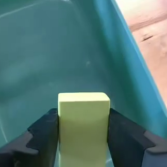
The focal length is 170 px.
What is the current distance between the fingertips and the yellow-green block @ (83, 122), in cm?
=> 1.7
